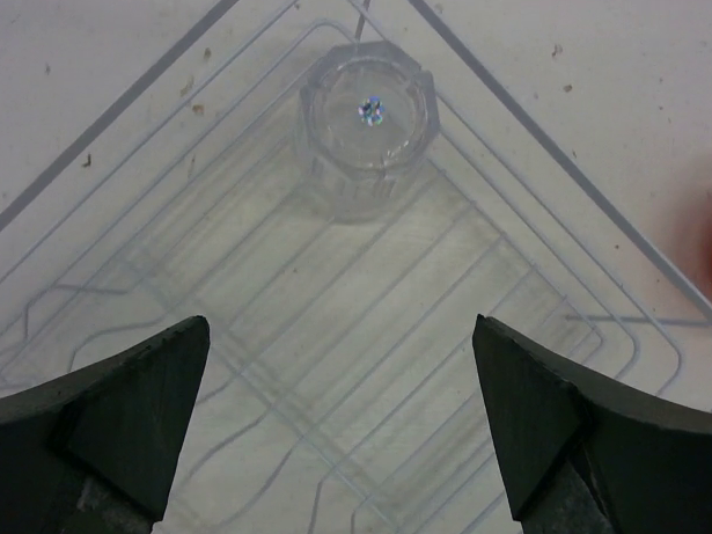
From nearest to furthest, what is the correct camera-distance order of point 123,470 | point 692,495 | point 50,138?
point 692,495 → point 123,470 → point 50,138

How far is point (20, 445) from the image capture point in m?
0.067

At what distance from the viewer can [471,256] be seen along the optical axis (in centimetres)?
32.1

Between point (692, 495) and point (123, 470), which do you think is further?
point (123, 470)

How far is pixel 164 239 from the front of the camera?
0.312m

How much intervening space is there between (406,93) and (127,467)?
18.2cm

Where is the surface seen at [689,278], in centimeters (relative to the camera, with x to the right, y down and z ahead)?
(24.7, 0.9, 32.7)

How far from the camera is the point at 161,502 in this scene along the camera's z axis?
0.114m

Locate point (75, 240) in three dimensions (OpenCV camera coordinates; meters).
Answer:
(-0.192, -0.018, 0.309)

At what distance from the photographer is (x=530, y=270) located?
0.321 m

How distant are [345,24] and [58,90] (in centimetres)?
20.0

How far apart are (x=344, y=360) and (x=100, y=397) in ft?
0.784

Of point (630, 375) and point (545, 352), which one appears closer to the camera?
point (545, 352)

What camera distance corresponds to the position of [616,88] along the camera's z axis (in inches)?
12.66

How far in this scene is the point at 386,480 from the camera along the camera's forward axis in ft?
1.054

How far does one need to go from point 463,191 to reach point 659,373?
0.200 m

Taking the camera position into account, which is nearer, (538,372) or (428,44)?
(538,372)

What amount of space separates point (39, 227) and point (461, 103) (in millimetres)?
303

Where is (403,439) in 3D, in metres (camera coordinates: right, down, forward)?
(0.034, 0.124, 0.321)

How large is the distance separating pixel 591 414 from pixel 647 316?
30.5cm

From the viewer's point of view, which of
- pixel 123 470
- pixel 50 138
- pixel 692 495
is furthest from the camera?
pixel 50 138

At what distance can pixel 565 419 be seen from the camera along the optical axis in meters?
0.083

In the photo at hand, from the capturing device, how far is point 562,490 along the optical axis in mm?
85
